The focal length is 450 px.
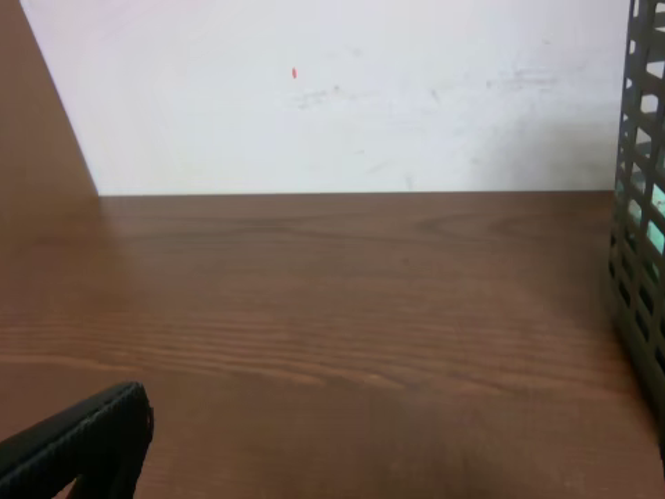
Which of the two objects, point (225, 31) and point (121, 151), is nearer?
point (225, 31)

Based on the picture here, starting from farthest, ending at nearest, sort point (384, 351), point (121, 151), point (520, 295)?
point (121, 151)
point (520, 295)
point (384, 351)

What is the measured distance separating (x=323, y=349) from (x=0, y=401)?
0.26m

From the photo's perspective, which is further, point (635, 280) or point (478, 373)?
point (478, 373)

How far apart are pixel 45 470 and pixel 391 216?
528 mm

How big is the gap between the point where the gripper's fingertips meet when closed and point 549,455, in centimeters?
24.1

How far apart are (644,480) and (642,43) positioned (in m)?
0.27

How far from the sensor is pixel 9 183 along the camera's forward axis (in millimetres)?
609

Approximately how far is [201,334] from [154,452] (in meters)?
0.12

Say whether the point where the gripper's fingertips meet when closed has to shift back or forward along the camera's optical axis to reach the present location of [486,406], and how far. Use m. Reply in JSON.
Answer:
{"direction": "forward", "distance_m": 0.217}

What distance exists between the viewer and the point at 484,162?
1.947 feet

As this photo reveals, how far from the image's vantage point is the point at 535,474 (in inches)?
10.40

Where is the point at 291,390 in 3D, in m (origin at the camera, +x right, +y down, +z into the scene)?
(-0.031, 0.108, 0.349)

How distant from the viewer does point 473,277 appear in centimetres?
44.5

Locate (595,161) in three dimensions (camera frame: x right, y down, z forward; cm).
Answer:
(34.3, -11.5, 56.0)

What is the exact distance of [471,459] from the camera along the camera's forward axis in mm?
279

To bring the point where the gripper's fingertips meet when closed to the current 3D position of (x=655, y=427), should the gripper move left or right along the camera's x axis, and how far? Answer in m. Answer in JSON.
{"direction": "right", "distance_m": 0.050}

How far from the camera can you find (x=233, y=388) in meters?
0.36

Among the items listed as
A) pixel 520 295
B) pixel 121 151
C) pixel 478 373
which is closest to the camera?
pixel 478 373

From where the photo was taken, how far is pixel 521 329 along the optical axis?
0.37 metres

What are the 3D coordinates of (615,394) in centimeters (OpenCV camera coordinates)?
(5.8, 2.9, 8.6)

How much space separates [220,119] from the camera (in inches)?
25.42

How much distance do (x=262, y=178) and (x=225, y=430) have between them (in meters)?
0.42

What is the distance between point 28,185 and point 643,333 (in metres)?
0.72

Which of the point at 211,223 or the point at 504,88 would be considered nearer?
the point at 504,88

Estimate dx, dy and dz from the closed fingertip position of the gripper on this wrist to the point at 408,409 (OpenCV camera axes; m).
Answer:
(0.048, 0.081, 0.224)

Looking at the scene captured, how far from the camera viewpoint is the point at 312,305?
439 millimetres
